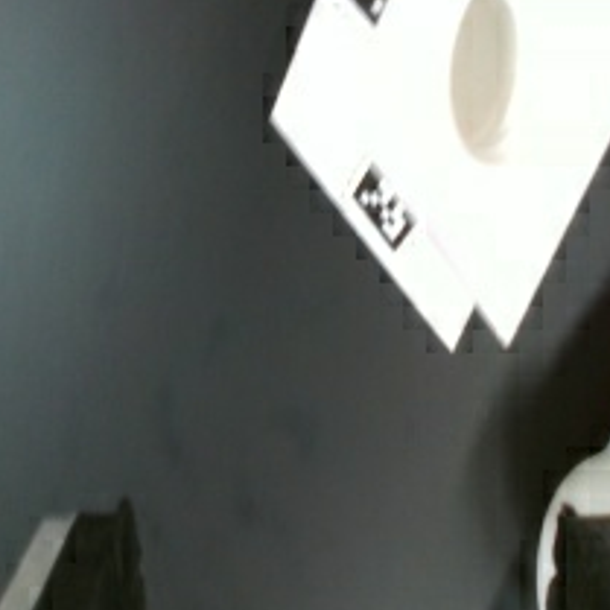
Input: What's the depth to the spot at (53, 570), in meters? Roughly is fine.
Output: 0.07
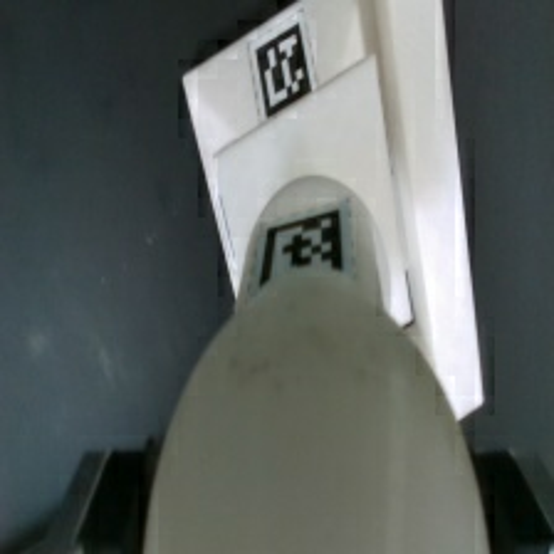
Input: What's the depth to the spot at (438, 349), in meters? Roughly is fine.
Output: 0.18
